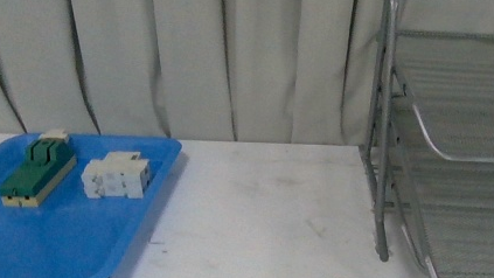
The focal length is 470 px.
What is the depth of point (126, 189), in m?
0.612
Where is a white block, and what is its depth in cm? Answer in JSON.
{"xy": [113, 175], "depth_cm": 60.5}
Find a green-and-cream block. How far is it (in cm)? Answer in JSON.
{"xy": [36, 167], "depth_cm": 62.6}
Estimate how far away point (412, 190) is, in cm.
43.2
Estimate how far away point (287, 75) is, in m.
0.686
